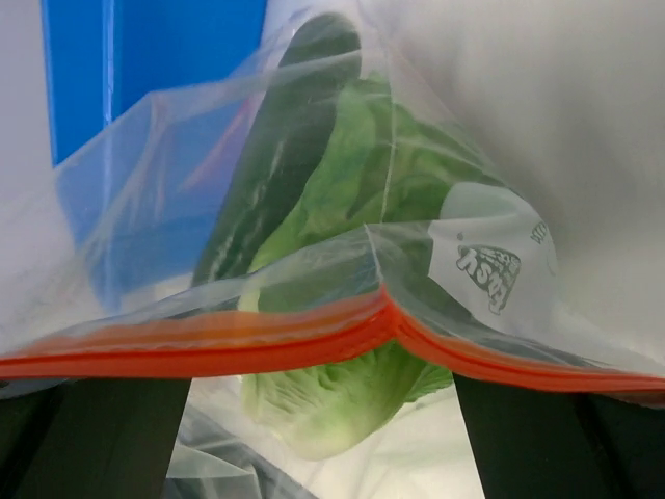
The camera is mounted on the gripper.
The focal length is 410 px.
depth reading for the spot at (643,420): 2 inches.
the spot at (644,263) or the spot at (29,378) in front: The spot at (29,378).
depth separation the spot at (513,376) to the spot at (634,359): 3 inches.
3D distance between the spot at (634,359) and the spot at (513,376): 4 inches.
